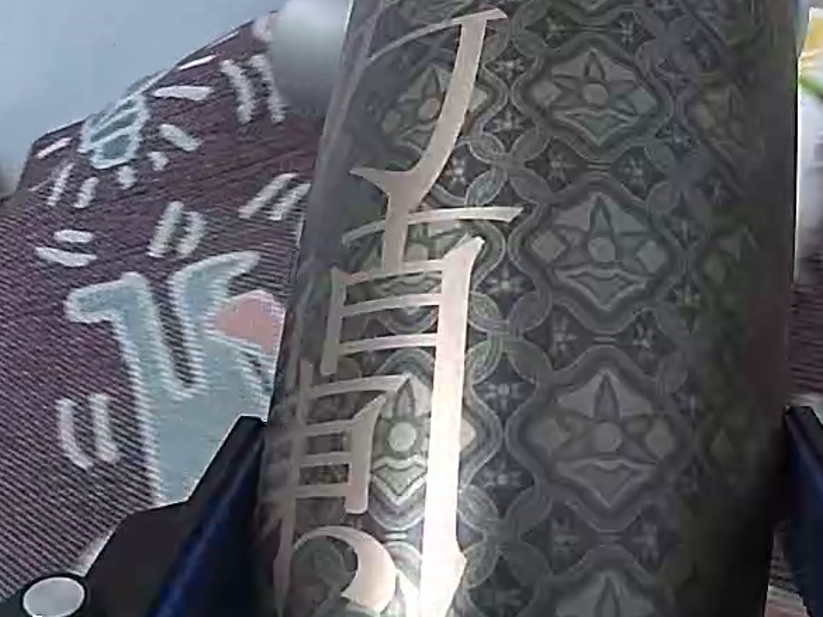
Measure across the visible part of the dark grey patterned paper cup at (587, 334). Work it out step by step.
True span ≈ 6.7 cm
Endpoints: (290, 290), (788, 364)
Span in pixels = sqrt((788 - 290)^2 + (364 - 290)^2) = 503 px
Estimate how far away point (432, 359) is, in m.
0.097
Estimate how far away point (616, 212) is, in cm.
10.2
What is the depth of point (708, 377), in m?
0.099
